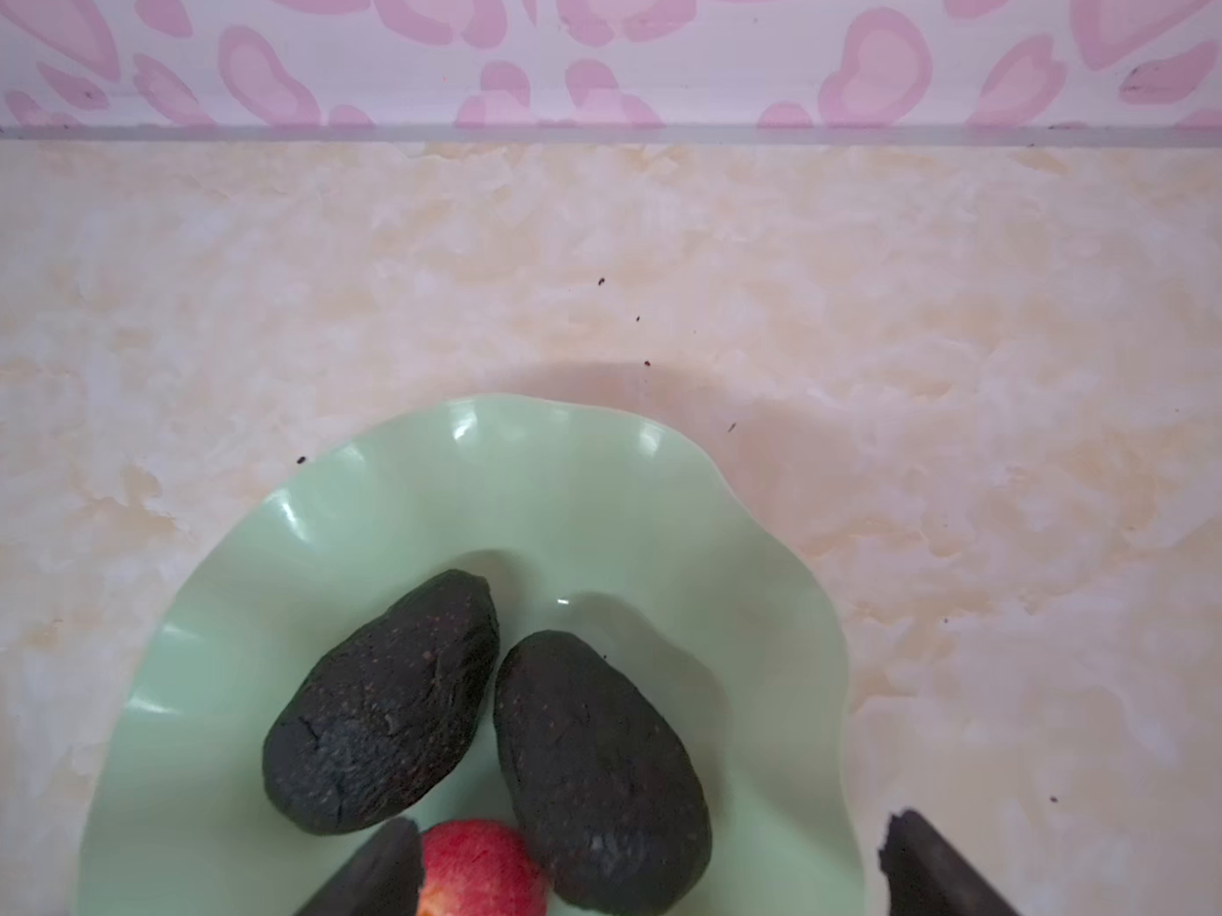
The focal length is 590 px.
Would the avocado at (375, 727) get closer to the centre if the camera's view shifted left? yes
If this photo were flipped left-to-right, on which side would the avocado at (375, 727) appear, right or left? right
